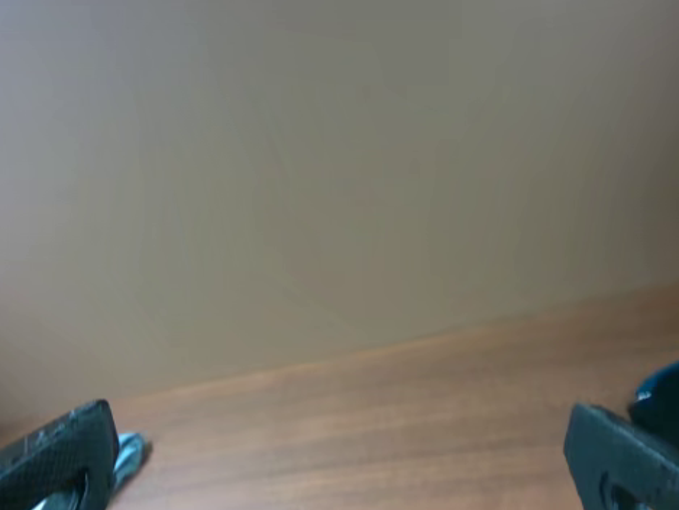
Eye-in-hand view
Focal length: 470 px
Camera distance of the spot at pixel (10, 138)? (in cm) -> About 68.8 cm.
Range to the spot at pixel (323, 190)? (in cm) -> About 64.4 cm.
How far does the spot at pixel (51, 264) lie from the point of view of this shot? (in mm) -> About 780 mm.
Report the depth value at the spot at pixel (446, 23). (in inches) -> About 20.8 in.
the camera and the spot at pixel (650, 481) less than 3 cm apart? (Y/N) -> N.
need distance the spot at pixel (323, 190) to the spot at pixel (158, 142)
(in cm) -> About 23.8 cm.
